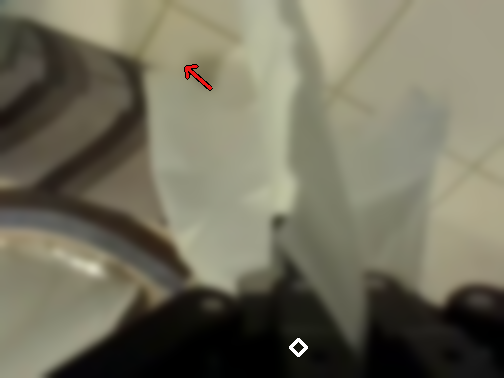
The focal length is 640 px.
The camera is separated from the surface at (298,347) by 10.2 cm.
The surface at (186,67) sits 36.1 cm from the camera.
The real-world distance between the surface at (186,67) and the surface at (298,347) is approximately 27.9 cm.
